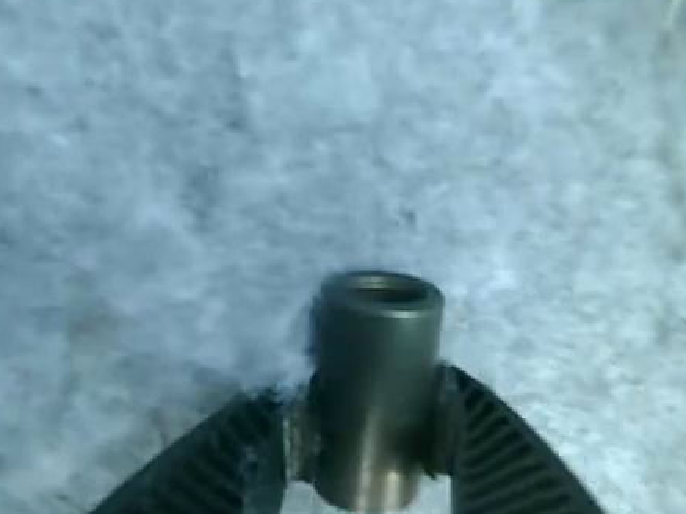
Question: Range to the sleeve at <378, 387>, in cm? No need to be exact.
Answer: 11 centimeters

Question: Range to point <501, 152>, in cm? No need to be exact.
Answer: 11 centimeters

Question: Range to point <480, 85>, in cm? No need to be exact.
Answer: 11 centimeters

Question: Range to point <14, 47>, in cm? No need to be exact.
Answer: 10 centimeters

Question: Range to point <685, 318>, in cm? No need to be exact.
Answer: 12 centimeters

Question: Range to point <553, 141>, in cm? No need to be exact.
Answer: 11 centimeters

